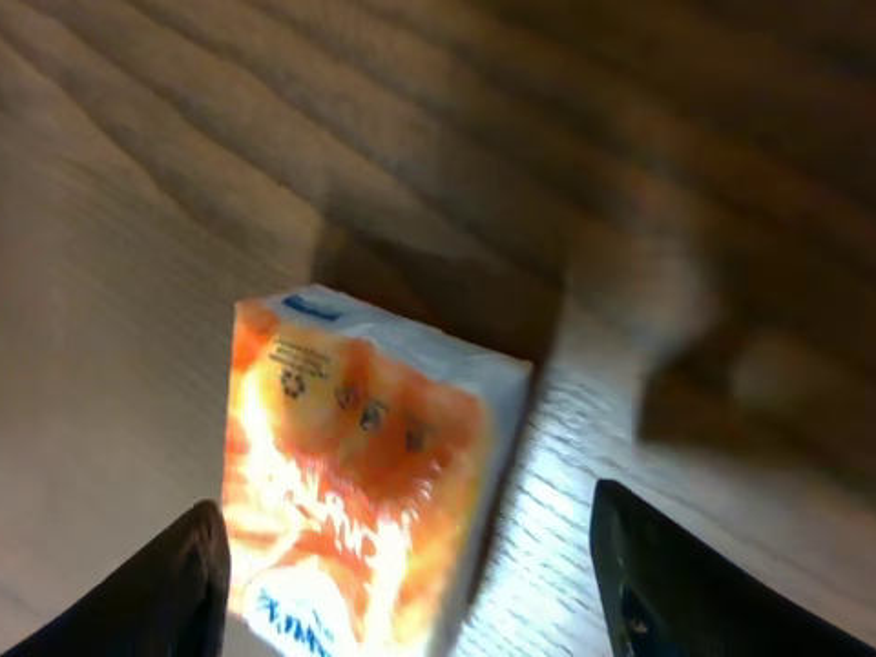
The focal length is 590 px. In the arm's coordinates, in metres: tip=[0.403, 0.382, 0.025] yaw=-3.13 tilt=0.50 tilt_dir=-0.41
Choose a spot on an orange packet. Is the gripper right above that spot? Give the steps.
Orange packet: at (360, 477)
Where the gripper would land: (397, 535)
Offset right in the image ~ -0.007 m
Offset up in the image ~ 0.009 m
Image right, in the arm's axes = (cos(yaw), sin(yaw)) = (cos(-3.13), sin(-3.13)) = (-1.000, -0.012)
Image up, in the arm's axes = (-sin(yaw), cos(yaw)) = (0.012, -1.000)
Move = offset right * image right + offset up * image up = -0.007 * (-1.000, -0.012) + 0.009 * (0.012, -1.000) = (0.007, -0.009) m
Target = tip + move = (0.403, 0.382) + (0.007, -0.009) = (0.410, 0.373) m
Length of the move = sqrt(0.007**2 + (-0.009)**2) = 0.011 m
Lined up (within 0.02 m)? 0.011 < 0.02, so yes
